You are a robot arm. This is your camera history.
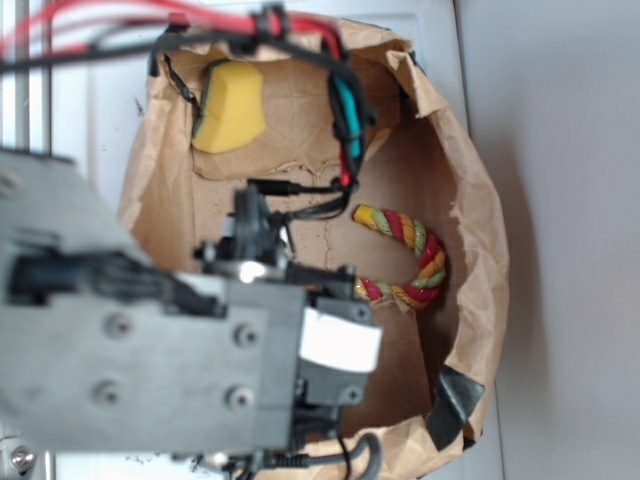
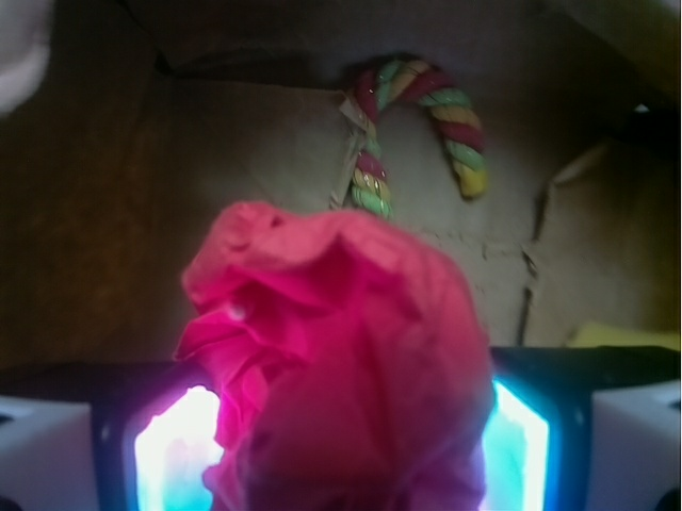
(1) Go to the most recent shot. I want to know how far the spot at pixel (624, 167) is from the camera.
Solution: 170 mm
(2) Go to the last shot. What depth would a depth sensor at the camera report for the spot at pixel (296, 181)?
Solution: 168 mm
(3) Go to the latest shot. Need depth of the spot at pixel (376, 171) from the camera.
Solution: 161 mm
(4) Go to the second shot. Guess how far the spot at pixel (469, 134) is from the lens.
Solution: 159 mm
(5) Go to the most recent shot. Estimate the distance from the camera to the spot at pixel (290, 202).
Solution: 168 mm
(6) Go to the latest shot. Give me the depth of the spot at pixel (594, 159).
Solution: 169 mm
